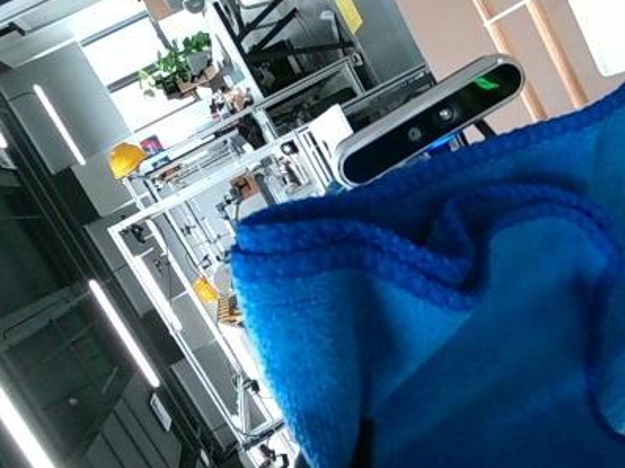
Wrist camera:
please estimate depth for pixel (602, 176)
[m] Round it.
0.15 m
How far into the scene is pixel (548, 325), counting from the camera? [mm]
156 mm
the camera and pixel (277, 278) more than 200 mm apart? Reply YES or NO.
NO
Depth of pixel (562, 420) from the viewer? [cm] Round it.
16 cm
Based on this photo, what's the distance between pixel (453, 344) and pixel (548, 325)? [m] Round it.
0.03 m
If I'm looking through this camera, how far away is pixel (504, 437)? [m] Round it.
0.16 m
